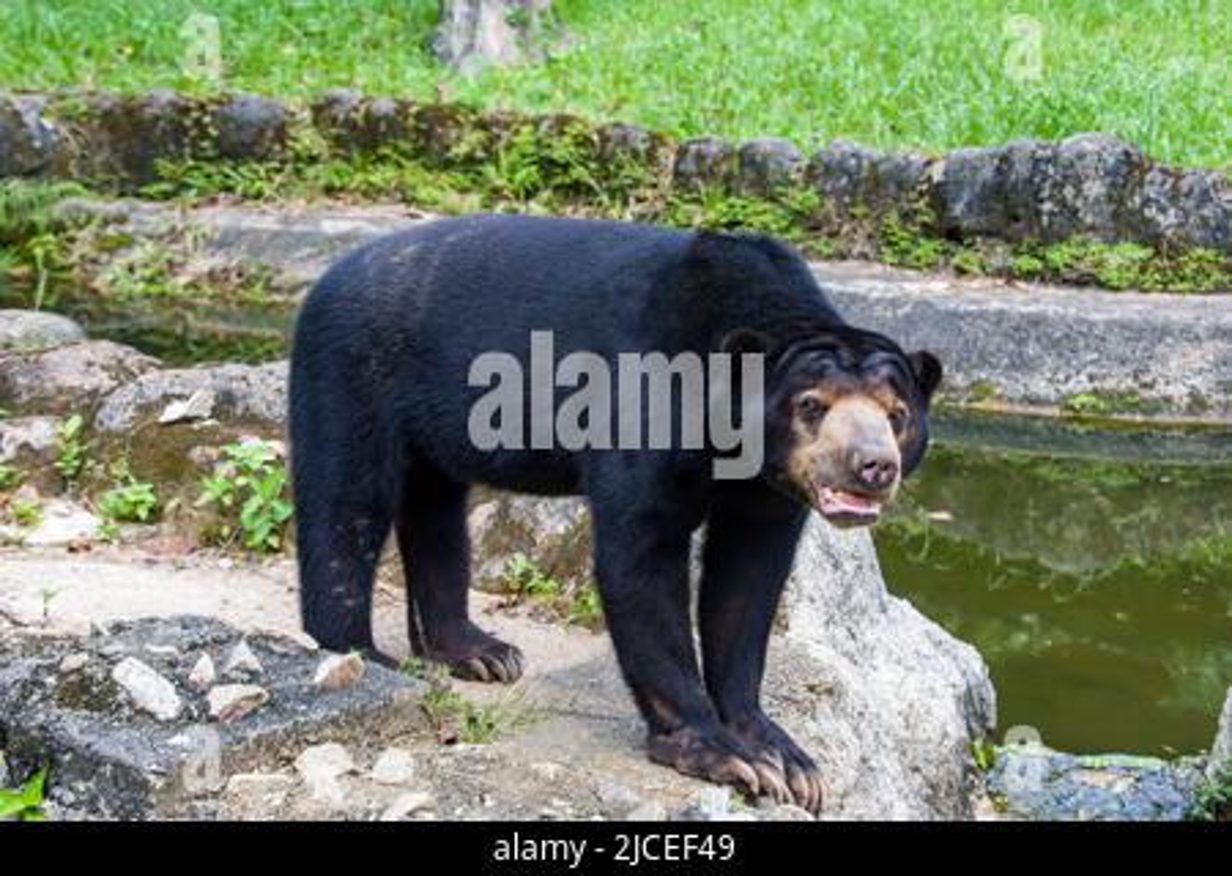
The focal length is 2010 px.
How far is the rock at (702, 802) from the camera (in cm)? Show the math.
Opposite edges: (679, 809), (730, 809)
Real span ≈ 9.5 cm
Span in the image = 730 − 679 = 51 px
Depth = focal length × real span / span in the image = 2010 × 9.5 / 51 = 374.4 cm
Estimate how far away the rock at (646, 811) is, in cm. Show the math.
Opposite edges: (623, 815), (669, 815)
Real span ≈ 8.3 cm
Span in the image = 669 − 623 = 46 px
Depth = focal length × real span / span in the image = 2010 × 8.3 / 46 = 362.7 cm
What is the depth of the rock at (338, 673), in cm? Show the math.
Opposite edges: (313, 672), (364, 671)
Real span ≈ 10.3 cm
Span in the image = √((364 − 313)² + (672 − 671)²) = 51 px
Depth = focal length × real span / span in the image = 2010 × 10.3 / 51 = 405.9 cm
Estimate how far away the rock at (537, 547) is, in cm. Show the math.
Opposite edges: (471, 540), (591, 540)
Real span ≈ 33.7 cm
Span in the image = 591 − 471 = 120 px
Depth = focal length × real span / span in the image = 2010 × 33.7 / 120 = 564.5 cm
